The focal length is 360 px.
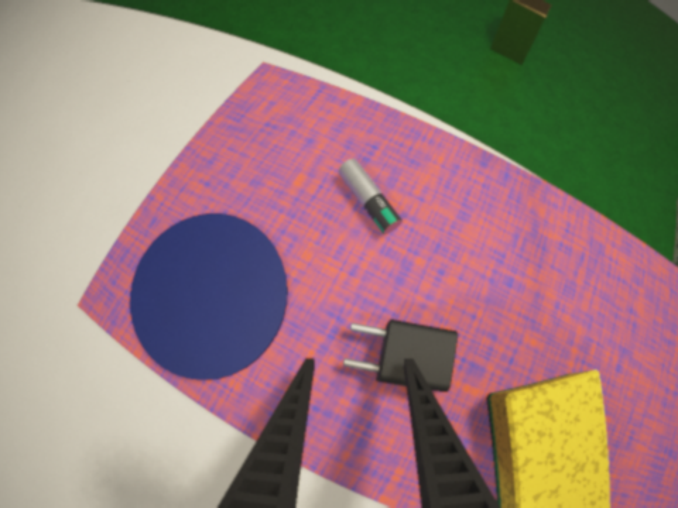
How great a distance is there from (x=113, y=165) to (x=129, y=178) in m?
0.024

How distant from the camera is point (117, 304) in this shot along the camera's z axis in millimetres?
201

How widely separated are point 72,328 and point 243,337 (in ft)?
0.421

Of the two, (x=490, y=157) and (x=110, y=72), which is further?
(x=110, y=72)

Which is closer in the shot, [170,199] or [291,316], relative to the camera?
[291,316]

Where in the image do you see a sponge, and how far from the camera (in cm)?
[551, 443], 14.4 cm

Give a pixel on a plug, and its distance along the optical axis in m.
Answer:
(415,345), 0.172 m

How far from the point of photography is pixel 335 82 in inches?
10.40

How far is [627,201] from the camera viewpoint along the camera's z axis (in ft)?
4.078

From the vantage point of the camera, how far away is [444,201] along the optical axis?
0.224 metres

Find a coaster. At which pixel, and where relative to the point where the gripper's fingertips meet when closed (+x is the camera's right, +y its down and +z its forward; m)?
(208, 297), offset (-0.084, -0.027, 0.035)

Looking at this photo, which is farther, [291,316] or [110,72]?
[110,72]

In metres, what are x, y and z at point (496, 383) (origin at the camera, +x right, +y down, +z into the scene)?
(0.089, 0.074, 0.184)

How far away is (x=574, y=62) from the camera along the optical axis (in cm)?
156.2

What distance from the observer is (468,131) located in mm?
1342

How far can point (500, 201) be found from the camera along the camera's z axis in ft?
0.737

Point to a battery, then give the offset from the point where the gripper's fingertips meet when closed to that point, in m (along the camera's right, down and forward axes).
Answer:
(369, 196), offset (0.008, -0.084, 0.045)

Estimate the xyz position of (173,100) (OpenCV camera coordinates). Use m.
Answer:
(-0.139, -0.126, 0.262)

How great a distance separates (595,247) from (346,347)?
18.6 centimetres

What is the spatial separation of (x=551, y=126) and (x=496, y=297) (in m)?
1.571

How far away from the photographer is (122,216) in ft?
0.738
